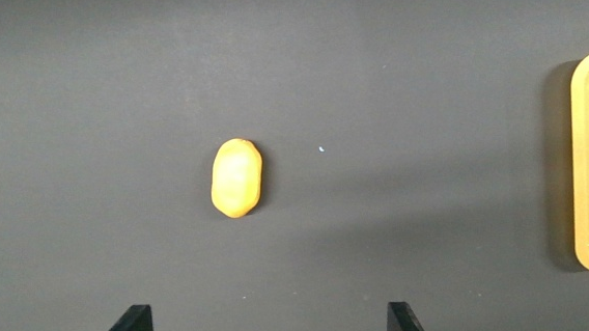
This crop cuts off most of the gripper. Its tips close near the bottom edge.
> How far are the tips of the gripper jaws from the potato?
30.6 cm.
